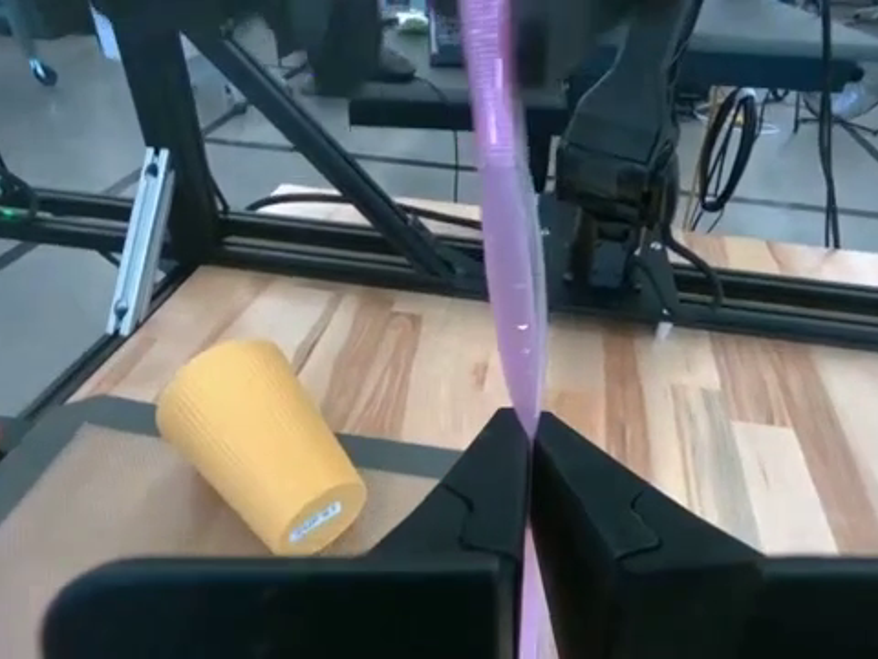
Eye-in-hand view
[request] The yellow cup sits toward which compass direction, west or east, if this photo was taken with the camera level and looking north?
[reply] west
[request] To push the yellow cup off the farther of the photo's left and right edges, which side of it do I poke, right or left?
[reply] left
